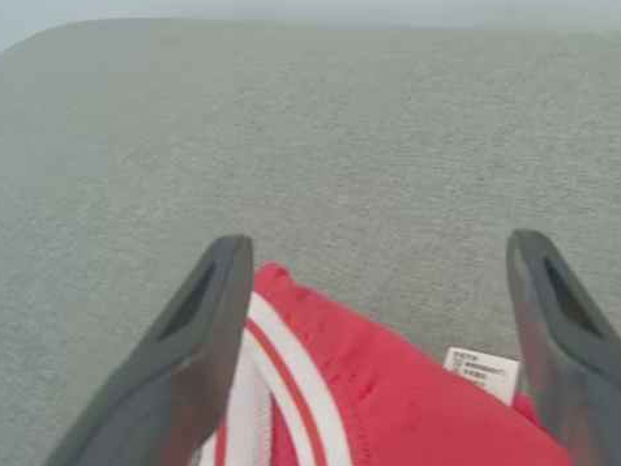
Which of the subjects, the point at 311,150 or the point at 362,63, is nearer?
the point at 311,150

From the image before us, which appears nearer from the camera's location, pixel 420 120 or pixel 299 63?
pixel 420 120

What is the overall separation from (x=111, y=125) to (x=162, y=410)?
39.0 centimetres

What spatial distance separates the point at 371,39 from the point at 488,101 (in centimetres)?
13.3

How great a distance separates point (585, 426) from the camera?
0.240 feet

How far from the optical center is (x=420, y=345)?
24.6 cm

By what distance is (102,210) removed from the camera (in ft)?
1.229

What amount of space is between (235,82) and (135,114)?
0.226 feet

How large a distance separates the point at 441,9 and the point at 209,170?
32.0 centimetres

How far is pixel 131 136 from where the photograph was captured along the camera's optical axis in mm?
424

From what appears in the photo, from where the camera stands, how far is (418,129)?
337 mm

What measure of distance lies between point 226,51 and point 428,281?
0.288m

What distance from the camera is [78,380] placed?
0.297 metres

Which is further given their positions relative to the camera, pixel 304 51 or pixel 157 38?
pixel 157 38

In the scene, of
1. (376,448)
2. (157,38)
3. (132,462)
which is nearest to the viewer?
(132,462)

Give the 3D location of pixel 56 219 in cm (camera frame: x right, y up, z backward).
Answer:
(-14.1, 0.8, -38.3)

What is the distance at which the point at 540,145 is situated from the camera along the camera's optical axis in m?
0.301

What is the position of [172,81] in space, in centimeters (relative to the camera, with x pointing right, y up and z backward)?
(-9.5, 10.6, -46.5)

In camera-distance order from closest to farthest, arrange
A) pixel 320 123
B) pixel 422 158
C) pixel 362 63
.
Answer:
pixel 422 158 → pixel 320 123 → pixel 362 63

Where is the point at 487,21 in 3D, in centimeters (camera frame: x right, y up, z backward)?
(15.8, 19.2, -56.3)

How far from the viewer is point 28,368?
0.315 m

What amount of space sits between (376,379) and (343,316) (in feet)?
0.096

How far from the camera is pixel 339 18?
647 mm
